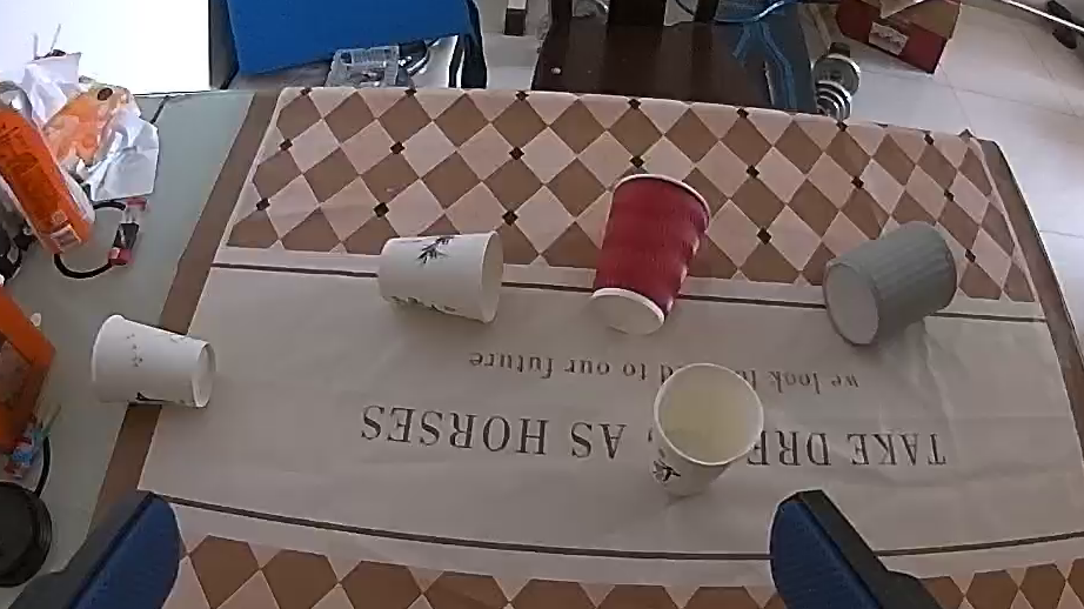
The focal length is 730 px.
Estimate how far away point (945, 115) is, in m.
1.807
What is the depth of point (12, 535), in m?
0.479
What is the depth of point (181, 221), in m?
0.691
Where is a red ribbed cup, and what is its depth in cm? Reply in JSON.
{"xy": [656, 222], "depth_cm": 56.8}
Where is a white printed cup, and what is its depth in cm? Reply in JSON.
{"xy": [454, 275], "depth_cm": 56.1}
